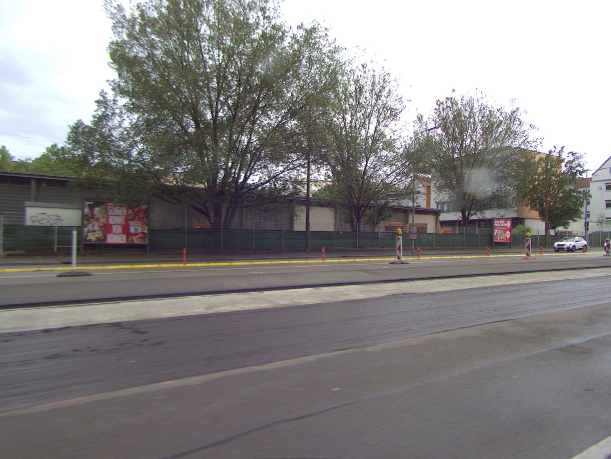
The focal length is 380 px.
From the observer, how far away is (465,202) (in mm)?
43237

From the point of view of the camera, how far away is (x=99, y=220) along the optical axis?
22947 millimetres

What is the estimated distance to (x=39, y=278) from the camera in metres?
9.64

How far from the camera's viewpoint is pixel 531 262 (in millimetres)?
17199

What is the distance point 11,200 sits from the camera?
29527mm

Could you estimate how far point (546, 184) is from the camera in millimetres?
52367

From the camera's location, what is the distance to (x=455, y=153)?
39701 millimetres

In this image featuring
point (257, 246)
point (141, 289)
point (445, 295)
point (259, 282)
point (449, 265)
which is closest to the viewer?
point (141, 289)

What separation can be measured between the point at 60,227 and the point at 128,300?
18.1 meters

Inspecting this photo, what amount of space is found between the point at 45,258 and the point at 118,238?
16.2 ft

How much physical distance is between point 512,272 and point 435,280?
4743 mm

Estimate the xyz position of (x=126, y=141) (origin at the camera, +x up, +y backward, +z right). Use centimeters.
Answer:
(487, -2165, -1031)

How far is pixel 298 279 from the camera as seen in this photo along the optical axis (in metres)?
10.6

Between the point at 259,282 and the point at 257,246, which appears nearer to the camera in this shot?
the point at 259,282

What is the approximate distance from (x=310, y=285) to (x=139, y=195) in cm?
1529

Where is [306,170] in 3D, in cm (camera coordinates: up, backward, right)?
(357, -2377, 6)

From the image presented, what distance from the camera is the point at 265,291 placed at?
29.4 feet

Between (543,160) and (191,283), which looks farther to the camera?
(543,160)

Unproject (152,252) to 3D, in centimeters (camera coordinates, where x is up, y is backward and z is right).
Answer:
(-140, -2386, -977)

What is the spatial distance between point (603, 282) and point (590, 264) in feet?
26.0

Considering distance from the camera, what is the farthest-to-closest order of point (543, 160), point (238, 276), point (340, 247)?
point (543, 160)
point (340, 247)
point (238, 276)

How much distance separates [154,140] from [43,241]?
8.50 m

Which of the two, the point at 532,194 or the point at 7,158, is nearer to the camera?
the point at 532,194
